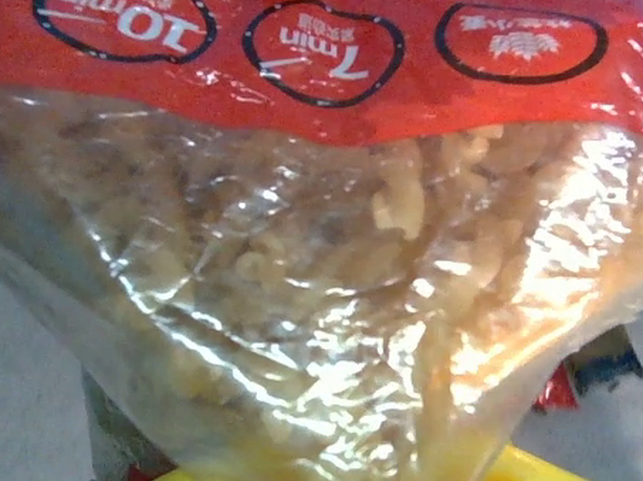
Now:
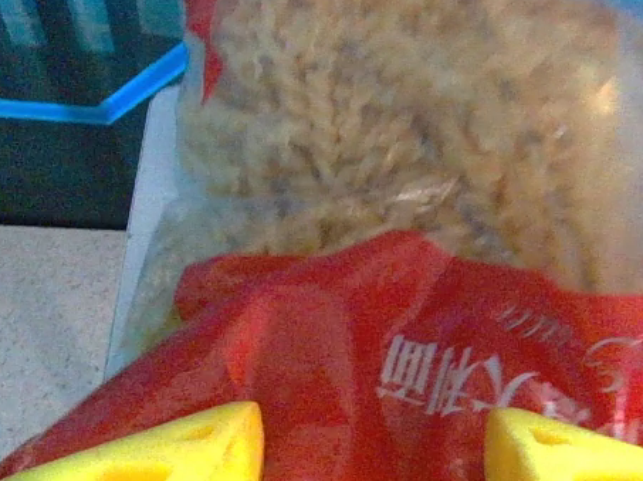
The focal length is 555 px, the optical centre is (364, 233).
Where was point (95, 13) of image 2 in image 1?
out of view
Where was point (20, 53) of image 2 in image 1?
out of view
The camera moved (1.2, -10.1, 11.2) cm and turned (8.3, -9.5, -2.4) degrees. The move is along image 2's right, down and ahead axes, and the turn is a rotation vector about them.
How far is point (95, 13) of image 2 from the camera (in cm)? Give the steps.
Match in image 1: out of view, so can't triangulate
Depth ~ 35.6 cm
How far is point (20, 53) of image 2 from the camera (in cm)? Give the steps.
Match in image 1: out of view, so can't triangulate
Depth ~ 37.6 cm
